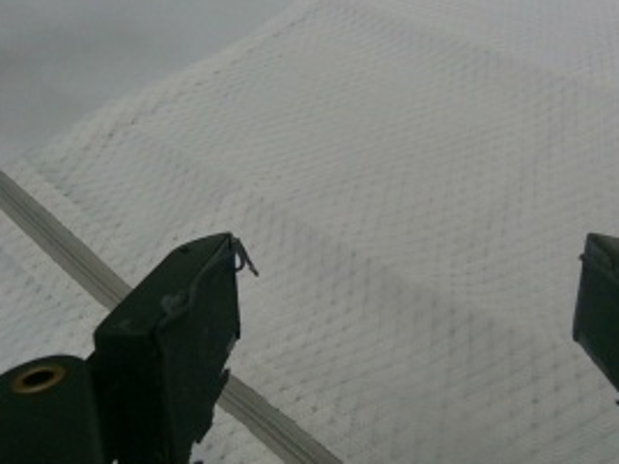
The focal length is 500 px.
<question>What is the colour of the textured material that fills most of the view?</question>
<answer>White or light grey</answer>
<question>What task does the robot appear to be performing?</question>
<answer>The gripper appears to be positioned over a textured white fabric, possibly to handle it.</answer>
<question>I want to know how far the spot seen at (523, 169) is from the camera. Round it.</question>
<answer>22 centimetres</answer>
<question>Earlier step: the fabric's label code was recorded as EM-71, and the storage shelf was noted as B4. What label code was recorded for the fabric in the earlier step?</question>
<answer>EM-71</answer>
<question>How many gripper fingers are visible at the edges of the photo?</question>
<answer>Two</answer>
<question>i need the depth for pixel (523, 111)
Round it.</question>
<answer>25 centimetres</answer>
